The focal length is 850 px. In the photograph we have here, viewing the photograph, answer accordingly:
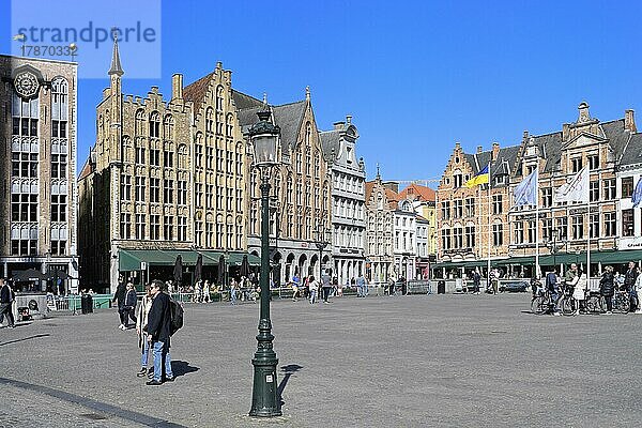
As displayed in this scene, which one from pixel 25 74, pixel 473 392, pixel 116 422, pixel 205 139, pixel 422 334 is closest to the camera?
pixel 116 422

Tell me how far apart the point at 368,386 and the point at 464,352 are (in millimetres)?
4944

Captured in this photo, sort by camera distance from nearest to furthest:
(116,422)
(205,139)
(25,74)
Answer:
1. (116,422)
2. (25,74)
3. (205,139)

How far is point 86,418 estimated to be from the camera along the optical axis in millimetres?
9938

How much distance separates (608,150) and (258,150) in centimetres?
6095

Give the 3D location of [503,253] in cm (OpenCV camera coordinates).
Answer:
(1682, 360, 7875)

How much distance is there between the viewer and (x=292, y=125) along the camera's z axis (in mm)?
76062

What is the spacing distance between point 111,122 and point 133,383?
48663mm

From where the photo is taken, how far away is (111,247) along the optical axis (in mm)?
58250

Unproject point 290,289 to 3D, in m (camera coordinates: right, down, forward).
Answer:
(-2.05, 5.08, 57.53)

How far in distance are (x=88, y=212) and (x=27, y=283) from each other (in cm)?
1375

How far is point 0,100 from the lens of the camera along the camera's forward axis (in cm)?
5441

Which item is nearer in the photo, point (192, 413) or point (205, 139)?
point (192, 413)

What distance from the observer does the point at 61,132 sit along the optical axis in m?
56.7

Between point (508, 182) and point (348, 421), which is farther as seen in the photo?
point (508, 182)

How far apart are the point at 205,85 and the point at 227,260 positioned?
45.5 feet

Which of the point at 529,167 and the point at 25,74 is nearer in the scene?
the point at 25,74

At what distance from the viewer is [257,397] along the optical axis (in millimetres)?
10195

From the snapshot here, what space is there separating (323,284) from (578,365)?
1214 inches

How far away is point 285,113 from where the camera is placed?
256ft

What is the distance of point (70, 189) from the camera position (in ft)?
187

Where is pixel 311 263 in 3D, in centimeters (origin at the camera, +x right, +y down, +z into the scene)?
(-81, 445, 7644)

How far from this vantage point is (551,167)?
245ft
